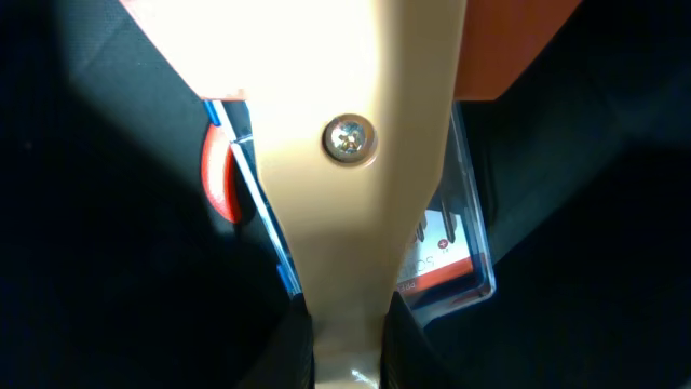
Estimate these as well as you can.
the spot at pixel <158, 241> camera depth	14 cm
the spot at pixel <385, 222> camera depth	7 cm
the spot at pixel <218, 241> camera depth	14 cm
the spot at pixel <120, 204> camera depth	13 cm
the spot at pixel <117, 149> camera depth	12 cm
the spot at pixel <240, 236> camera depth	14 cm
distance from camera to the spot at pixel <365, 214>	7 cm
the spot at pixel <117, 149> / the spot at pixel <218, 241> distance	5 cm
